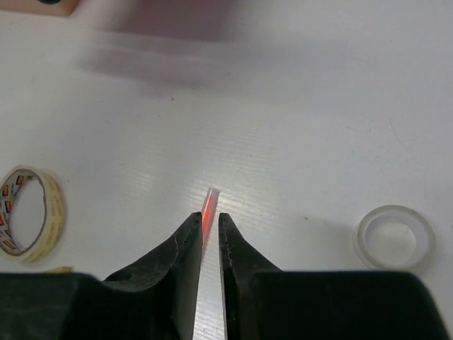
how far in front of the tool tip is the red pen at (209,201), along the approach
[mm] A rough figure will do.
84 mm
